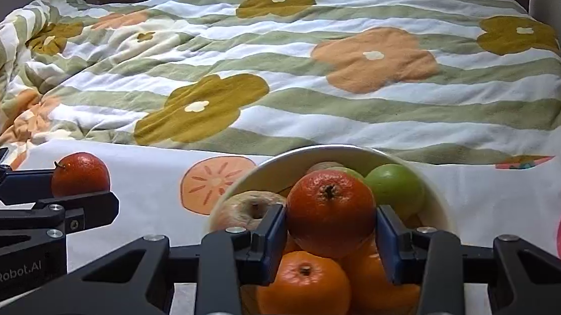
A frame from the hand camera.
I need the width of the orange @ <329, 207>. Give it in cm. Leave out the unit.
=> 3.1
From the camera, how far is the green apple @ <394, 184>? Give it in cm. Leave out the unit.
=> 28.8
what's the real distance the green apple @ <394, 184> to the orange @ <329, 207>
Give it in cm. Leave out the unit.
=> 17.0
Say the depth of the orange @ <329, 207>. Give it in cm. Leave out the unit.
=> 12.7
